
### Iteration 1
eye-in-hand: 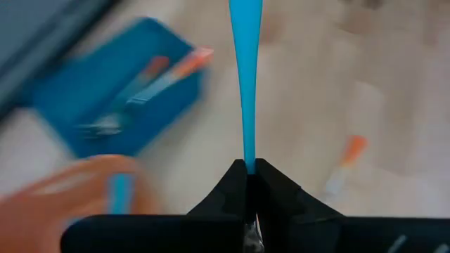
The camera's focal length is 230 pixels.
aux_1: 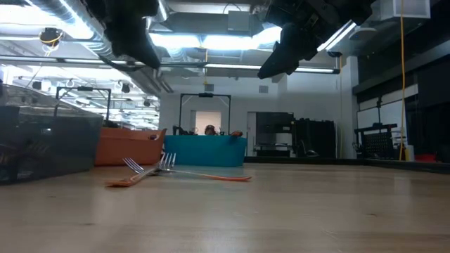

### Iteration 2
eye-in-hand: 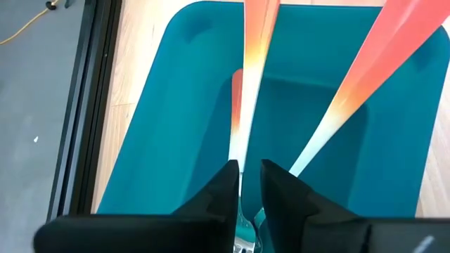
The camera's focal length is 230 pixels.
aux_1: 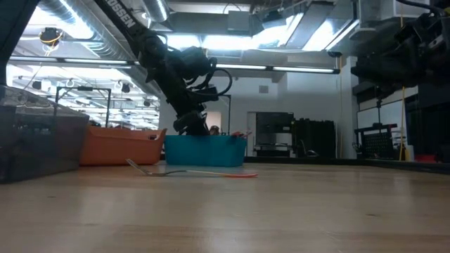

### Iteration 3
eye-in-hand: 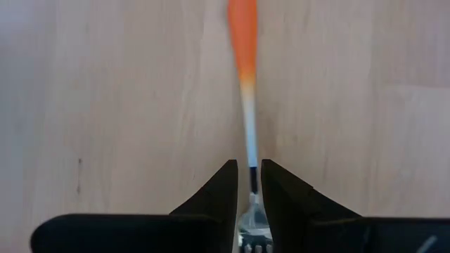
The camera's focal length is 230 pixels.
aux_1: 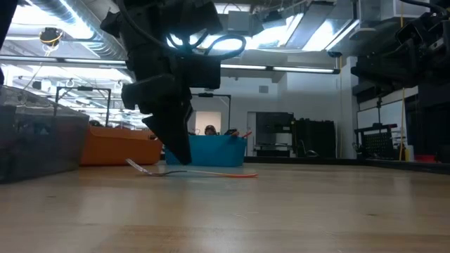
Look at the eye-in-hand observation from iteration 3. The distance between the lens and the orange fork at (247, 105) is 12 cm.
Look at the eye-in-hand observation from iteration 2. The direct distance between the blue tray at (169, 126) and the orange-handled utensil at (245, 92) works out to 5 cm.
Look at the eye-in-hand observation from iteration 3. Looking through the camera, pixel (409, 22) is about 12 cm away.
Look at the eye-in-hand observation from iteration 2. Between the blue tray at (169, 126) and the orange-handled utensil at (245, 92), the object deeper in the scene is the blue tray.
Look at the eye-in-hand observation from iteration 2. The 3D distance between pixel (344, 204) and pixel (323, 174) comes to 2 cm.
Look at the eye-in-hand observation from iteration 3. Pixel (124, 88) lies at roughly 13 cm from the camera.
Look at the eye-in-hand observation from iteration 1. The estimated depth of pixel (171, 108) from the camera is 29 cm.
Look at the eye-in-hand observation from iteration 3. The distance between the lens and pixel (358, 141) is 12 cm.
